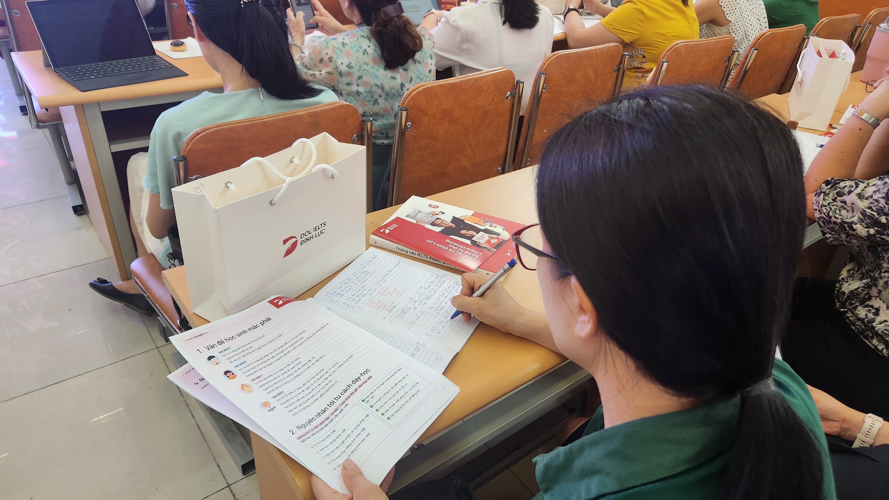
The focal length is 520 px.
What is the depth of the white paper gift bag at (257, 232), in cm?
81.6
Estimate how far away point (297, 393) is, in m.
0.692
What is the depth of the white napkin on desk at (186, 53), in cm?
217.2
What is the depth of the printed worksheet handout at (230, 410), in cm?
66.8
